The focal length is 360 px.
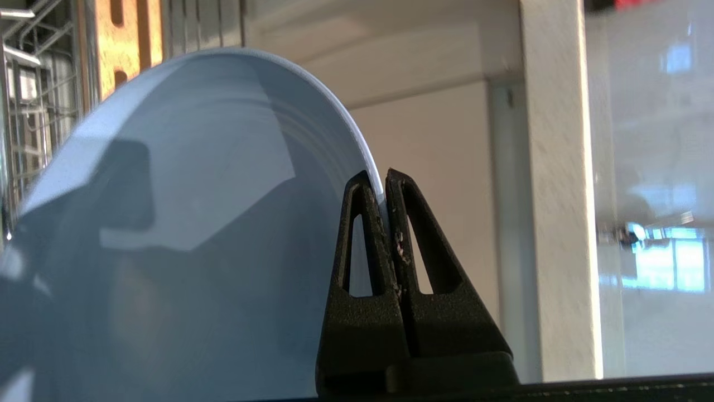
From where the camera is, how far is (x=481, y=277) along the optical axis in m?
0.34

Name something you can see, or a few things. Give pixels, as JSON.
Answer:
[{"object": "wide pale blue round plate", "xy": [183, 224]}]

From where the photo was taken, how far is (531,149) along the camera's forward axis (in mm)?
278

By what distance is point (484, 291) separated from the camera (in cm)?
33.4
